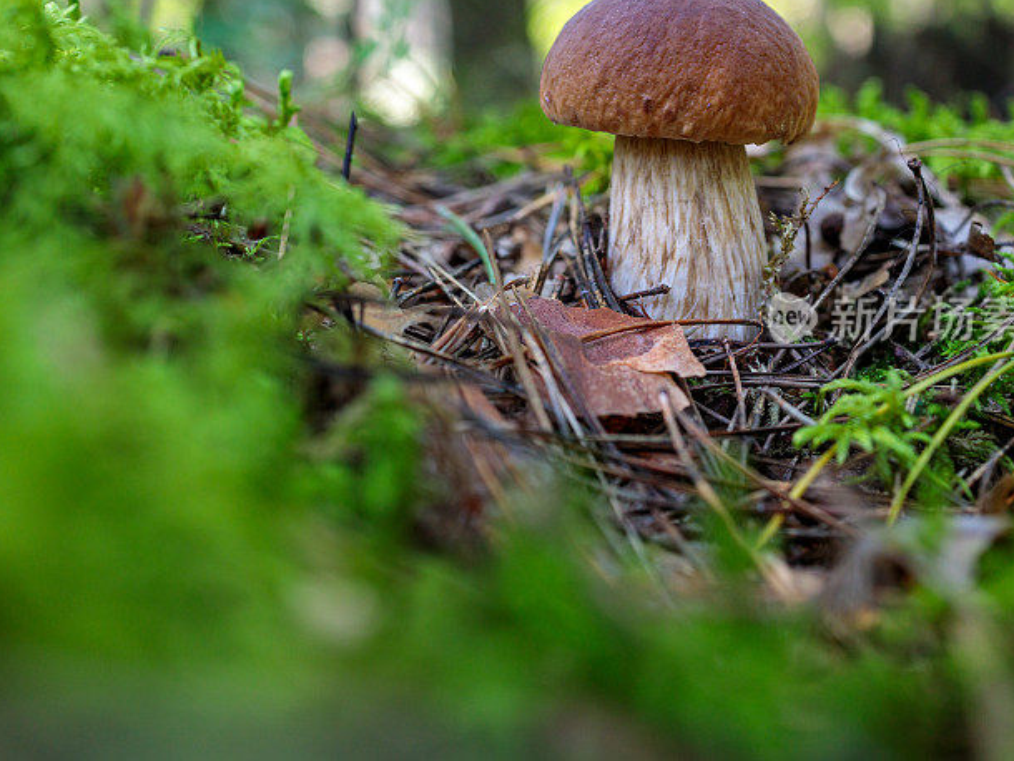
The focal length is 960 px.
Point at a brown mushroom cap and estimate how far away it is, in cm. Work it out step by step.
Pixel: (682, 67)
Edges: (549, 57), (815, 73)
Span in pixels = √((815 − 549)² + (73 − 57)²) = 266 px
Actual span ≈ 7.4 cm
Depth = focal length × actual span / span in pixels = 960 × 7.4 / 266 = 26.7 cm
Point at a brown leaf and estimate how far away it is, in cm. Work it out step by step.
Pixel: (612, 358)
Edges: (514, 311), (687, 397)
Span in pixels = √((687 − 514)² + (397 − 311)²) = 193 px
Actual span ≈ 4.9 cm
Depth = focal length × actual span / span in pixels = 960 × 4.9 / 193 = 24.4 cm
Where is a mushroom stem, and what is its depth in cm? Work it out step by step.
Pixel: (687, 230)
Edges: (644, 137), (735, 339)
Span in pixels = √((735 − 644)² + (339 − 137)²) = 222 px
Actual span ≈ 7.1 cm
Depth = focal length × actual span / span in pixels = 960 × 7.1 / 222 = 30.7 cm
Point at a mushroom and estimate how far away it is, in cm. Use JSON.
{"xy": [682, 133], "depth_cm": 26.7}
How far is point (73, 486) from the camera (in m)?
0.12
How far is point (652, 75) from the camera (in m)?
0.26
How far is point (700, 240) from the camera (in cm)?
30.6
